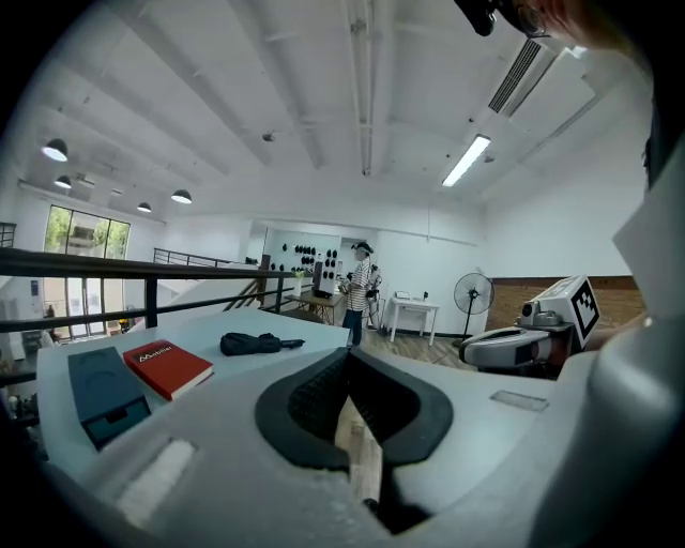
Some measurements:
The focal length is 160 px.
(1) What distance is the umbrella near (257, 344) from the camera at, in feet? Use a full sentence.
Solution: From the viewpoint of this photo, the umbrella near (257, 344) is 1.8 feet away.
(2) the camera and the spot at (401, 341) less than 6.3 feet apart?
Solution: No.
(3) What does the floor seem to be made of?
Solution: Wood
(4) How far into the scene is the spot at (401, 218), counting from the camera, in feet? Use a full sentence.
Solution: Seen from the camera, the spot at (401, 218) lies at a depth of 10.8 feet.
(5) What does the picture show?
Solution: A wide-angle gripper view of a white table with a book, a dark box and a folded black item, in a bright room with railings, a fan and a person standing in the background.
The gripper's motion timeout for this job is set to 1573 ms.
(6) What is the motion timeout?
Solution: 1573 ms
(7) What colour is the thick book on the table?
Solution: Red
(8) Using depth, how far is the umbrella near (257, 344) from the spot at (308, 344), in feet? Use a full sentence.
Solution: Measured point to point, the umbrella near (257, 344) and the spot at (308, 344) are 0.8 feet apart.
